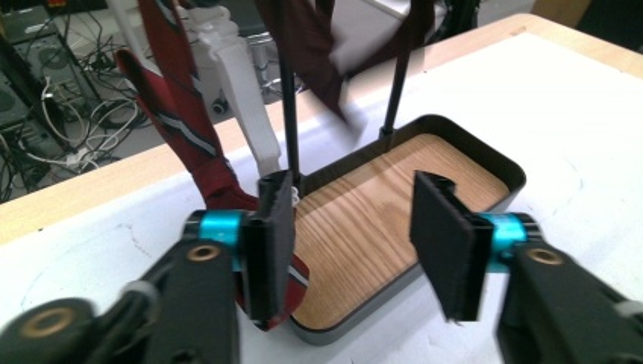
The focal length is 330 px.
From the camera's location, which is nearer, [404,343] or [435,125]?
[404,343]

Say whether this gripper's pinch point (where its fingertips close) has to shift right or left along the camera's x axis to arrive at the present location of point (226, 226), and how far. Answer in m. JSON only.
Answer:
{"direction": "left", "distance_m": 0.033}

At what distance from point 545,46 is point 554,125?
0.175m

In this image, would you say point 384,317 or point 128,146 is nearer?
point 384,317

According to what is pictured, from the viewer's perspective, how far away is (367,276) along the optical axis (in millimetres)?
210

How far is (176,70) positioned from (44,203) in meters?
0.266

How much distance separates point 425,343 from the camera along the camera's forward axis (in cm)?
19.1

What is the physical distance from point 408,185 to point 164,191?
0.651 ft

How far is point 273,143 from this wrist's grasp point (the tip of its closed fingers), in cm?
3.9

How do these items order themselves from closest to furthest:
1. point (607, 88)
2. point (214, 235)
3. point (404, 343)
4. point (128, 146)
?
1. point (214, 235)
2. point (404, 343)
3. point (607, 88)
4. point (128, 146)

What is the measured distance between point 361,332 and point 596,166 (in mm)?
256

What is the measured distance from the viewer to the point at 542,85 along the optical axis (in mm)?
366

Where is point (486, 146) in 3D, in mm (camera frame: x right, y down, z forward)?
(131, -27, 259)

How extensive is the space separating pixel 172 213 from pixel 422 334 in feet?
0.648

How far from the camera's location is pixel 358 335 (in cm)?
19.4

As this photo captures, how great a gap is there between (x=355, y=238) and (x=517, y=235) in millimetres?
155

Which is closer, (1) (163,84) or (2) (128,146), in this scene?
(1) (163,84)

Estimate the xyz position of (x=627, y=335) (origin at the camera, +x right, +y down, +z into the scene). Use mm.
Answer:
(46, 23, 49)

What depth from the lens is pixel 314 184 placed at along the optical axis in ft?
0.820

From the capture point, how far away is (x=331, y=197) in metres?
0.250

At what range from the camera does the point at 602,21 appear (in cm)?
160.4

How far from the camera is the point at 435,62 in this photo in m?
0.421

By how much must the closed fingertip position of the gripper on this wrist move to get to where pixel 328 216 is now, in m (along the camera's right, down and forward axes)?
(-0.005, 0.019, 0.127)

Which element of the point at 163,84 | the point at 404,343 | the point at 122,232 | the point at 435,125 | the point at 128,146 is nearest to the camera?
the point at 163,84

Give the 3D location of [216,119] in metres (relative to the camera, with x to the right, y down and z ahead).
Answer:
(-0.428, -0.254, 1.350)

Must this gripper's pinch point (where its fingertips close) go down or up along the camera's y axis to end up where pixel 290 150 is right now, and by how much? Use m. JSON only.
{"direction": "up", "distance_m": 0.026}

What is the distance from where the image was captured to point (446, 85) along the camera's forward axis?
366mm
